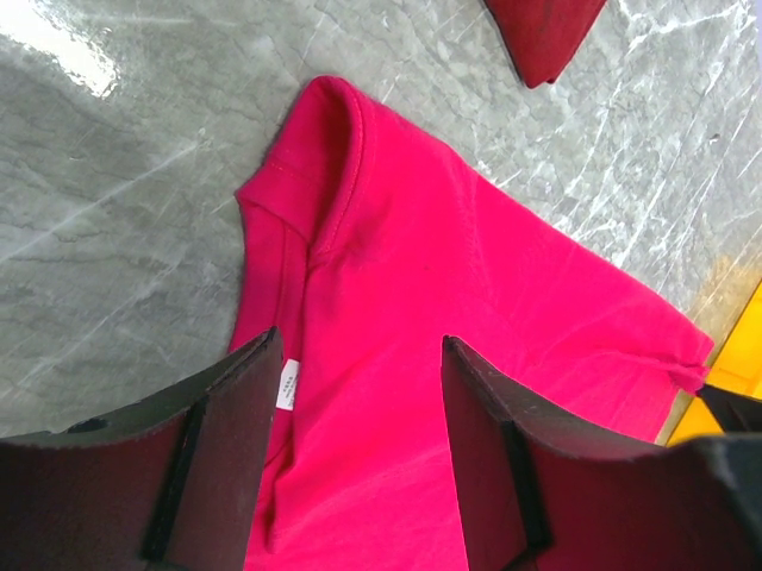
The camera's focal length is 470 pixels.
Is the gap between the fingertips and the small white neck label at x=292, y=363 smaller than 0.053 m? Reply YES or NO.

NO

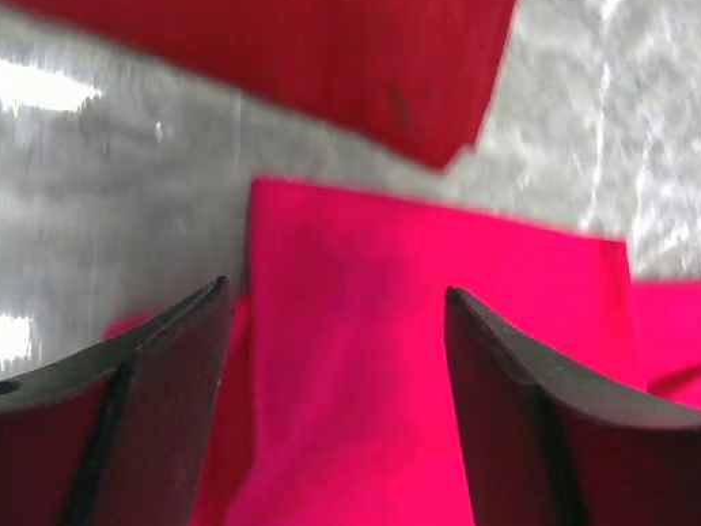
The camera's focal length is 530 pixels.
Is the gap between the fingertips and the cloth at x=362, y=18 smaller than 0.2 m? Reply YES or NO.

YES

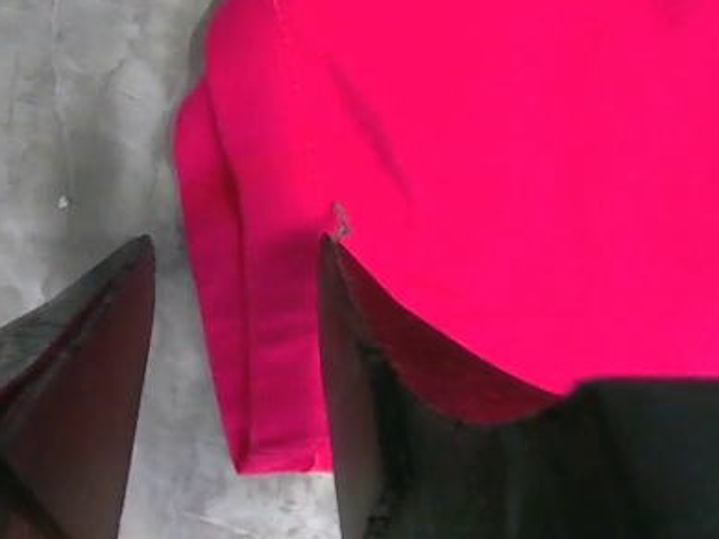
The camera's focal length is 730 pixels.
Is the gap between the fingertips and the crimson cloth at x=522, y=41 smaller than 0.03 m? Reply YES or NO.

NO

